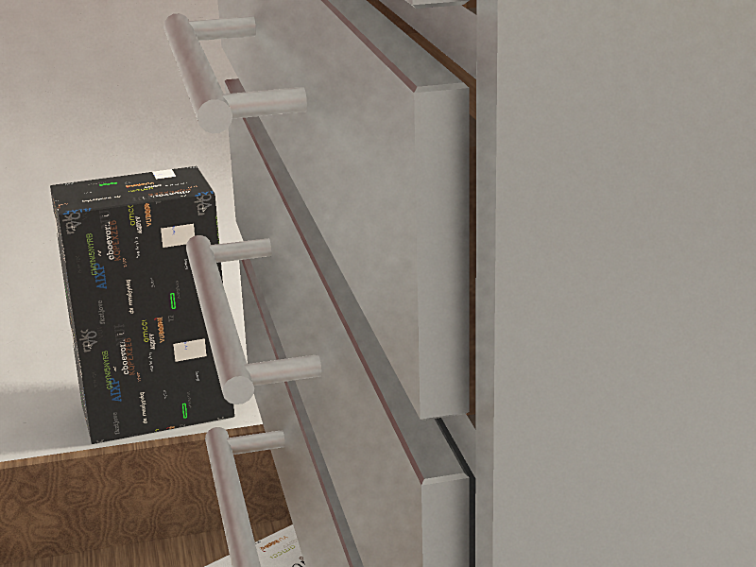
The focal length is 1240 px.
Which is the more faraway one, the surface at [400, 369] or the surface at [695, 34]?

As for the surface at [400, 369] and the surface at [695, 34], the farther away is the surface at [400, 369].

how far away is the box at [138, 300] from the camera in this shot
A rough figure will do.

In this image, the depth of the box at [138, 300] is roughly 0.84 m.

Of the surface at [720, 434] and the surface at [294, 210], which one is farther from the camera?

From the camera's viewpoint, the farther of the surface at [294, 210] and the surface at [720, 434] is the surface at [294, 210].

